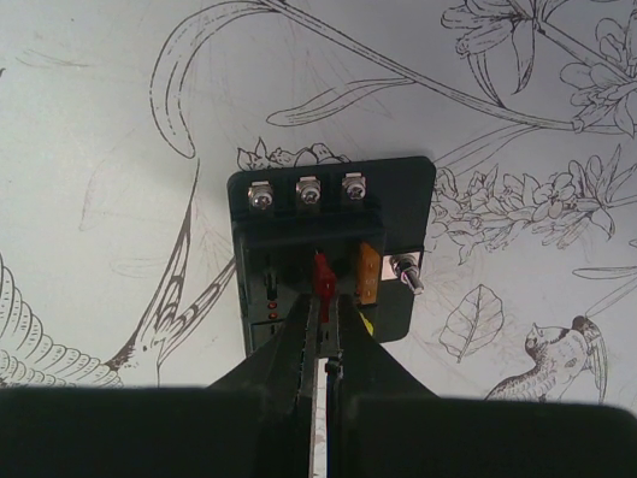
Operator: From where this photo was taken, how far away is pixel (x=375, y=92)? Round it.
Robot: ~6 in.
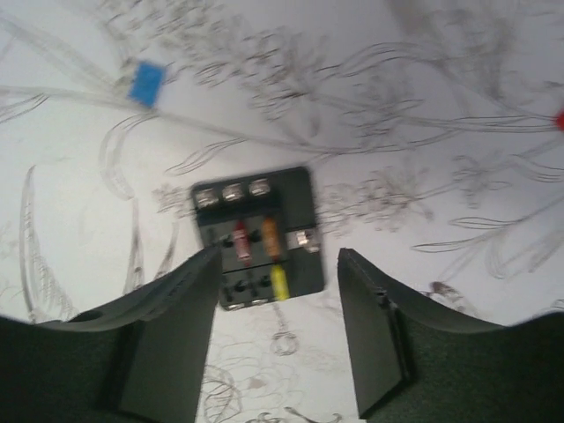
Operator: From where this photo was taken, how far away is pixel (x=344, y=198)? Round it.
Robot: ~8 in.
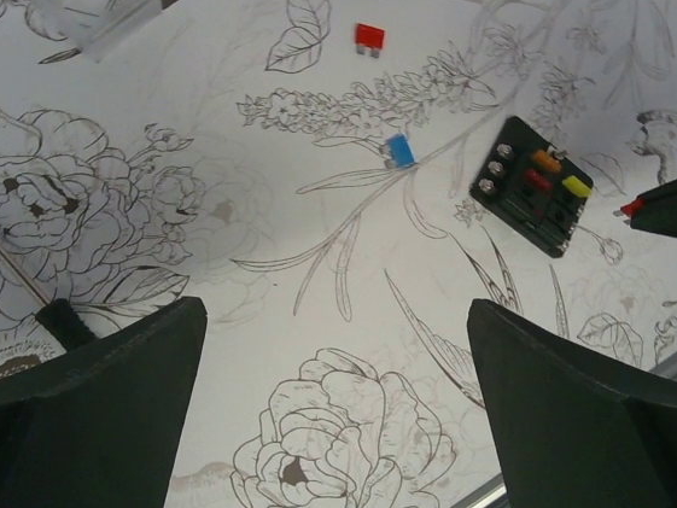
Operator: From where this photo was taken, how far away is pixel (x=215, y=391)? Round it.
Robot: ~10 in.
